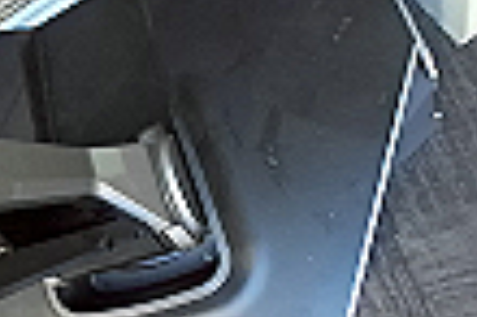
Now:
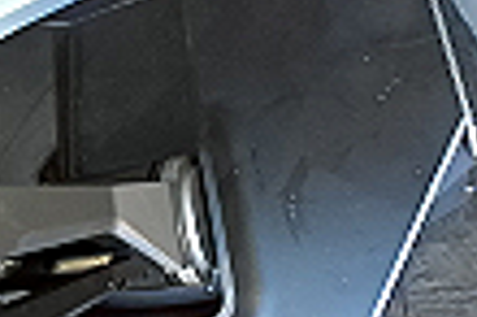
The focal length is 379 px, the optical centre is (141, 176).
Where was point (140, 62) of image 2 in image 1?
[106, 50]
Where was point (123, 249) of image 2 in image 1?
[108, 211]
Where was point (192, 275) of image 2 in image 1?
[184, 234]
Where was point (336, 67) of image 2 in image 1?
[289, 18]
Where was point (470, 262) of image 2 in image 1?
[457, 197]
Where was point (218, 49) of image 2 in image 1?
[177, 22]
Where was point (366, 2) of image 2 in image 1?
out of view
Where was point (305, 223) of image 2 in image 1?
[286, 170]
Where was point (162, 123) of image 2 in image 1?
[135, 103]
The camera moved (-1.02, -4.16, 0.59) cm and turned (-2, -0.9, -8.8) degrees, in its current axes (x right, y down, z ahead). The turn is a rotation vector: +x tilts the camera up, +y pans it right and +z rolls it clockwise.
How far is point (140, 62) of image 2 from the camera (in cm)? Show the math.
Same point in image 1: (106, 50)
Lens distortion: small
Corrected for the turn = (106, 50) rotated by (2, 0.9, 8.8) degrees = (132, 32)
Shift in y = 32 - 62 = -30 px
Pixels from centre = 32 - 176 = -144 px
Depth = (focal length * move down - pixels from centre * move ahead) / shift = (379 * (-4.16) - (-144) * 0.59) / (-30) = (-1576.64 - (-84.96)) / (-30) = -1491.68 / (-30) = 49.7 cm
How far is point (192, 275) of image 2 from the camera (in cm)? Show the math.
Same point in image 1: (184, 234)
Lens distortion: small
Corrected for the turn = (184, 234) rotated by (2, 0.9, 8.8) degrees = (181, 227)
Shift in y = 227 - 275 = -48 px
Pixels from centre = 227 - 176 = 51 px
Depth = (focal length * move down - pixels from centre * move ahead) / shift = (379 * (-4.16) - 51 * 0.59) / (-48) = (-1576.64 - 30.09) / (-48) = -1606.73 / (-48) = 33.5 cm
